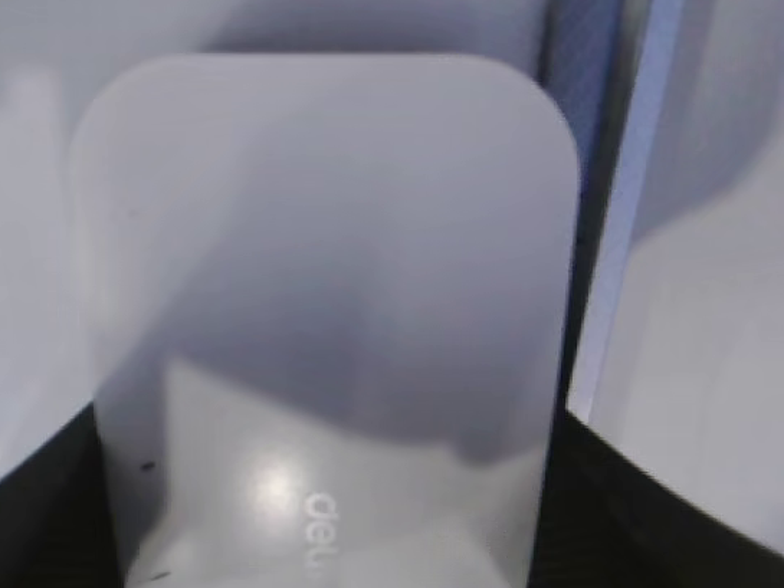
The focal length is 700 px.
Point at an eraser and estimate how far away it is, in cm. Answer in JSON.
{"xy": [324, 351], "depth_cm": 9.7}
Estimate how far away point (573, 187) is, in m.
0.089
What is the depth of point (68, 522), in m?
0.083
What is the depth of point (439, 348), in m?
0.096
